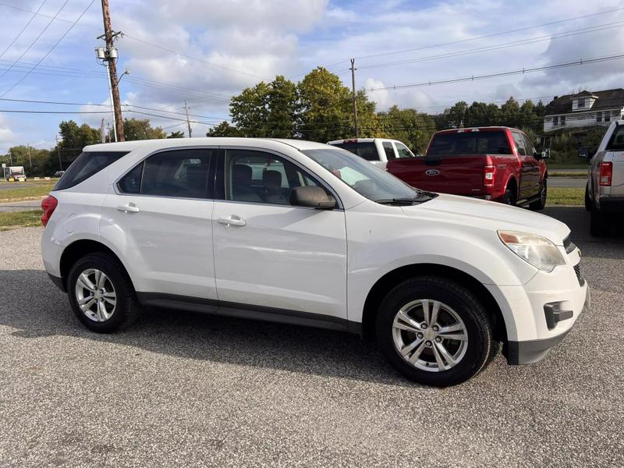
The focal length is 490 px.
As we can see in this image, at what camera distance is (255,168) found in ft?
13.1

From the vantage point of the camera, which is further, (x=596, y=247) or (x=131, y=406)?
(x=596, y=247)

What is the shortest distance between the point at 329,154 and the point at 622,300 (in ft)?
11.8

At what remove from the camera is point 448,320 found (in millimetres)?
3332

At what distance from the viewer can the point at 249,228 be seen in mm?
3799

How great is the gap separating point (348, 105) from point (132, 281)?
52526 mm

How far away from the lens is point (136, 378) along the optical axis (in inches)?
143

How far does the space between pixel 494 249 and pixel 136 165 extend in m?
3.15

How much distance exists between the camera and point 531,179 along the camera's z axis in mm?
10320

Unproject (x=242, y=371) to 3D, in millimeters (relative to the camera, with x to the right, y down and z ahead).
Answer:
(-533, 1051, 3725)

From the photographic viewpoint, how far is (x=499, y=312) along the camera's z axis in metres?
3.23

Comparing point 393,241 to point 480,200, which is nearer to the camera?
point 393,241

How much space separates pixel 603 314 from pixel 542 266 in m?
2.18

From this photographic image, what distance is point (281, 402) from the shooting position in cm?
325

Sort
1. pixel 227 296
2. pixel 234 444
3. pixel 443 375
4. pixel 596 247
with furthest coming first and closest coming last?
pixel 596 247 > pixel 227 296 > pixel 443 375 > pixel 234 444

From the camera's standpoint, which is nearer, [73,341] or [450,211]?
[450,211]

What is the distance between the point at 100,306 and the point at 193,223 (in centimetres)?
134

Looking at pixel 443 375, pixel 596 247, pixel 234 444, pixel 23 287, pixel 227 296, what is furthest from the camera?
pixel 596 247

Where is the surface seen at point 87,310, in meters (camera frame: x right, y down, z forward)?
(-2.12, 0.73, 4.61)

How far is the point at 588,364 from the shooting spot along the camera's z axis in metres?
3.67

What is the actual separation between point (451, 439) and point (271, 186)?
2215 millimetres

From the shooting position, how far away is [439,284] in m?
3.27

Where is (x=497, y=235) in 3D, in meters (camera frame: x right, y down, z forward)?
(1.22, 0.01, 3.21)
